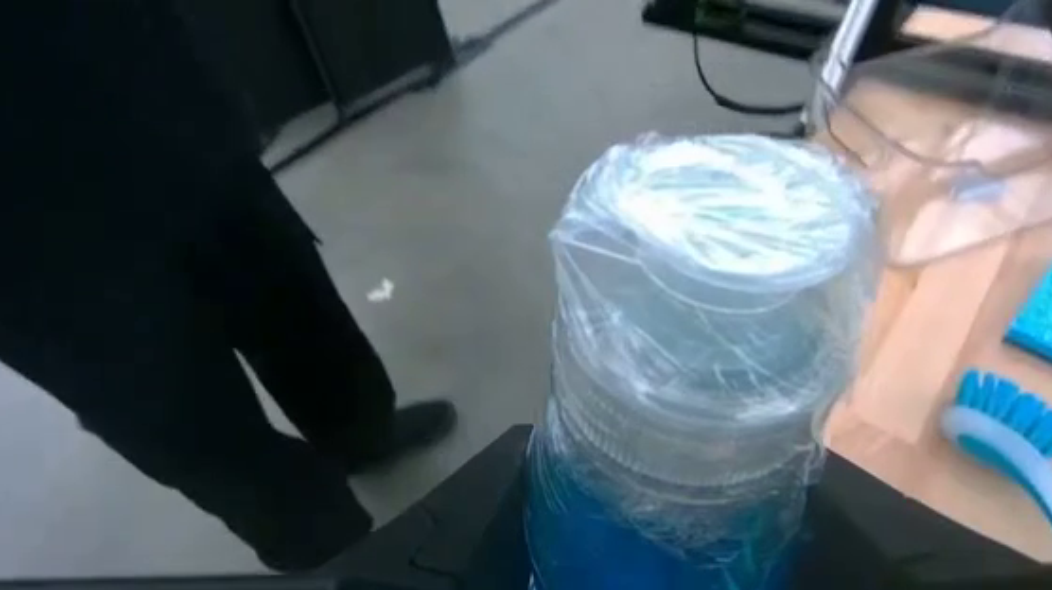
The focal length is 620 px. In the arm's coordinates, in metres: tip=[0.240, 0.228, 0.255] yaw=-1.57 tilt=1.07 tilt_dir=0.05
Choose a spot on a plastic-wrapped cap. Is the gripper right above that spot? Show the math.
Plastic-wrapped cap: at (712, 225)
Where the gripper would land: (642, 448)
Error right in the picture ~ 0.010 m
Error up in the picture ~ 0.001 m
Picture right, in the arm's axes = (cos(yaw), sin(yaw)) = (cos(-1.57), sin(-1.57)) = (0.001, -1.000)
Picture up, in the arm's axes = (-sin(yaw), cos(yaw)) = (1.000, 0.001)
Move = error right * picture right + error up * picture up = 0.010 * (0.001, -1.000) + 0.001 * (1.000, 0.001) = (0.001, -0.010) m
Target = tip + move = (0.240, 0.228) + (0.001, -0.010) = (0.241, 0.218) m
Distance to move = sqrt(0.001**2 + (-0.010)**2) = 0.010 m
Lined up (within 0.02 m)? 0.010 < 0.02, so yes
